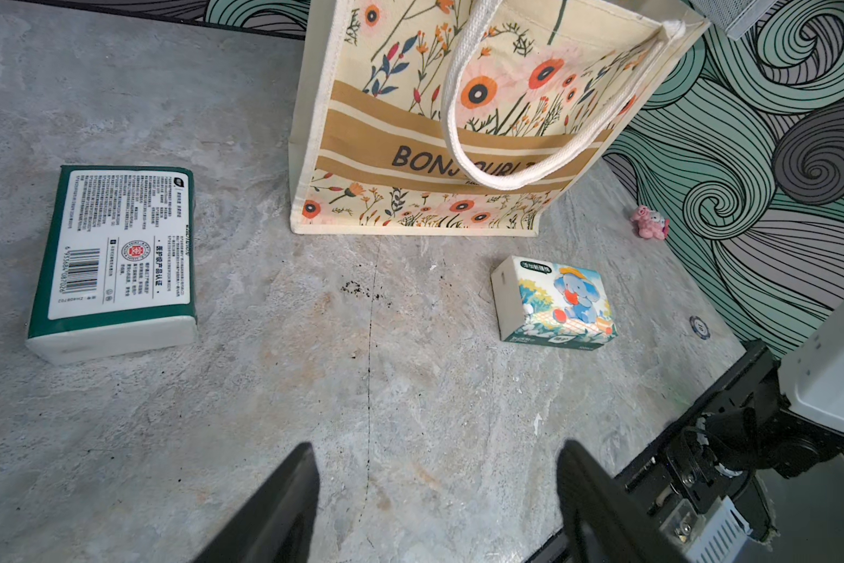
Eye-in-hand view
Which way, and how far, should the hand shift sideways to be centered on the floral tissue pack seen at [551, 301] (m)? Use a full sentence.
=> The lateral shift required before the jaws line up with the floral tissue pack seen at [551, 301] is 0.134 m right.
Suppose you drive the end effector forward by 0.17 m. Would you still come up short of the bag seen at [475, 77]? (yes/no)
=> Yes.
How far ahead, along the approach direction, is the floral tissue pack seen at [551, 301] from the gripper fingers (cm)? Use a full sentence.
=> The approach-axis offset between the TCP and the floral tissue pack seen at [551, 301] is 29.4 cm.
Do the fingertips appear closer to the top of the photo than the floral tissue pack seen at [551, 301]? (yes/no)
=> No.
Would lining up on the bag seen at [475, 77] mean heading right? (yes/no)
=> Yes.
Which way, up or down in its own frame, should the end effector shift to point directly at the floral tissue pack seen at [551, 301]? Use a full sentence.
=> To aim directly at the floral tissue pack seen at [551, 301], the end effector must shift, in its own frame, down.
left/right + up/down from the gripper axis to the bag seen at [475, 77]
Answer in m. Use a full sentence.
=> To center the bag seen at [475, 77] on the tool axis, the gripper moves 0.030 m right and 0.067 m up.
